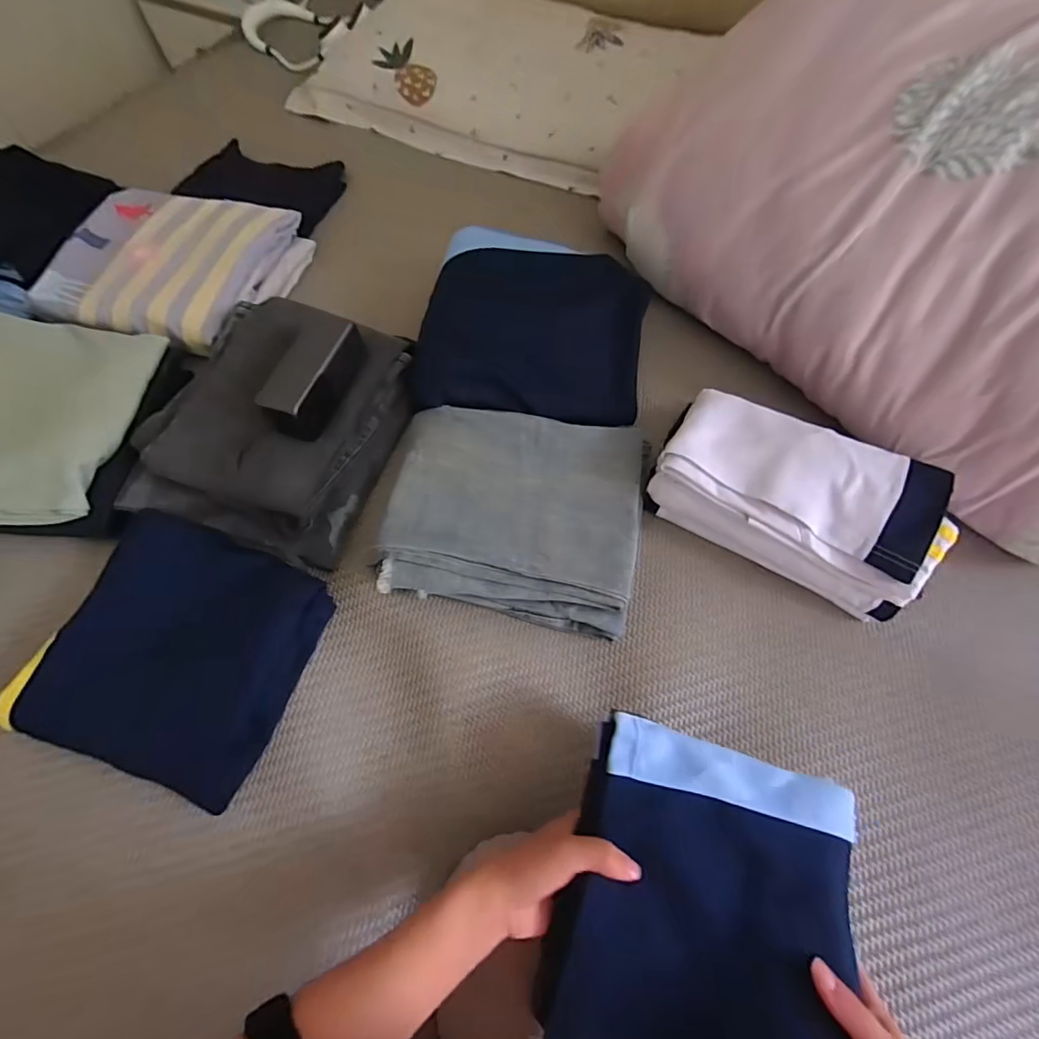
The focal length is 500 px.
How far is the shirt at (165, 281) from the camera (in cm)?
68.2
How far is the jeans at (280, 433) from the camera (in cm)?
55.4
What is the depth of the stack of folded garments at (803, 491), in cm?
50.9
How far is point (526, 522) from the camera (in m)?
0.50
